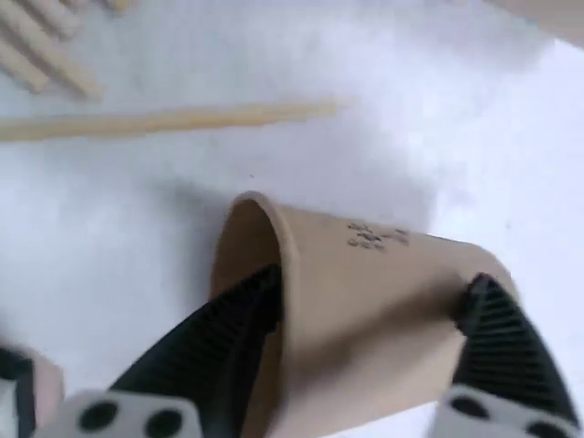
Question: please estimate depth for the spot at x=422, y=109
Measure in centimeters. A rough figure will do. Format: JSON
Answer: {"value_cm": 18}

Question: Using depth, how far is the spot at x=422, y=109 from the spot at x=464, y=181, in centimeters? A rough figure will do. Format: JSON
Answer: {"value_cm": 5}

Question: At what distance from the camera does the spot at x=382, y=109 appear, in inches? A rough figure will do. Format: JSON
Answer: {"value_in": 7}

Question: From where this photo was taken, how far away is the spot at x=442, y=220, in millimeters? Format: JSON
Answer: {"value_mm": 202}

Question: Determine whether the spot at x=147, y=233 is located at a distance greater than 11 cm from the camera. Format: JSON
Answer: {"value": true}

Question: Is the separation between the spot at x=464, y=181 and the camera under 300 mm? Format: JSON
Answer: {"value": true}

